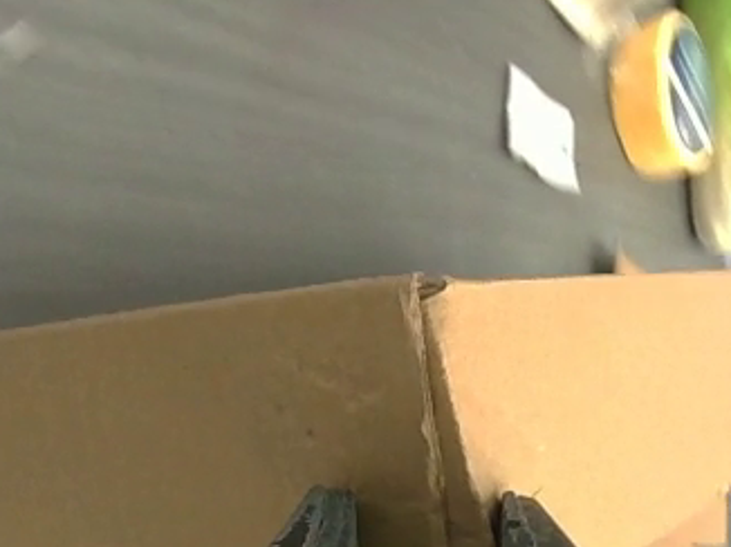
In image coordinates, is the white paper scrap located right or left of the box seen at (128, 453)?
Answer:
right
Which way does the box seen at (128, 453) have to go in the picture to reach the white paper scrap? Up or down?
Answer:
up
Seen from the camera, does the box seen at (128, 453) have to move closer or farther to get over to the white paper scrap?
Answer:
farther
